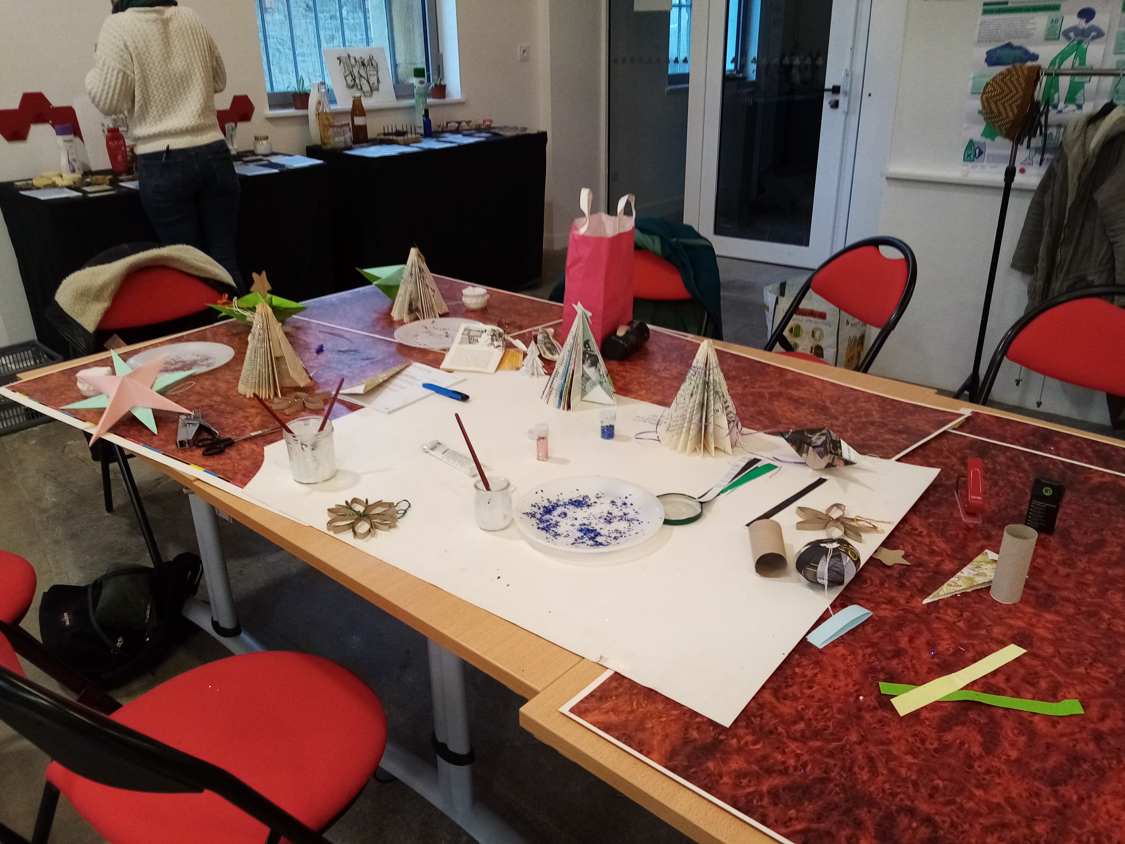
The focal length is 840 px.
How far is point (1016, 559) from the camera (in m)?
1.058
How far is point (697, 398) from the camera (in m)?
1.440
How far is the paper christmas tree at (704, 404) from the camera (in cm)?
151.3
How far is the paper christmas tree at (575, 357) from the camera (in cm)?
170.2
